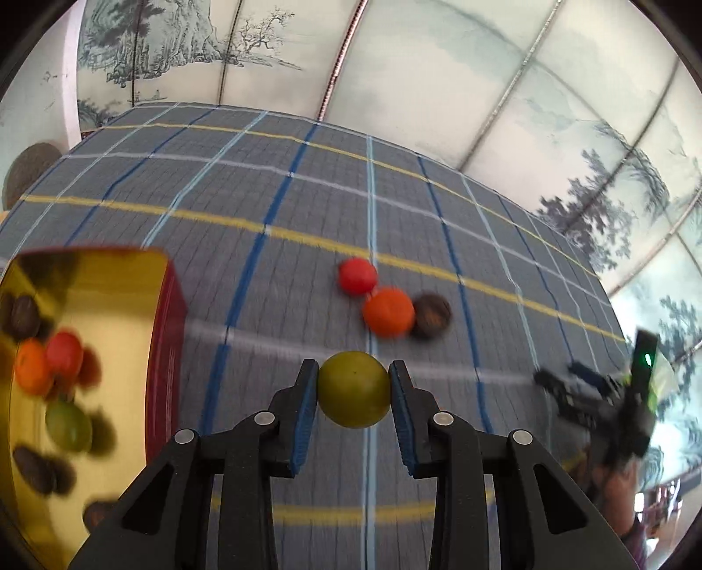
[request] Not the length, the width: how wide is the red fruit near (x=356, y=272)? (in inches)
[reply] About 1.2 inches
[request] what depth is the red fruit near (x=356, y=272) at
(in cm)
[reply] About 21.1 centimetres
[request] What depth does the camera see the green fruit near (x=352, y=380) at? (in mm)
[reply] About 102 millimetres
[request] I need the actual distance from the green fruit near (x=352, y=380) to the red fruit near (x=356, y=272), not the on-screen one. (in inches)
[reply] About 4.8 inches
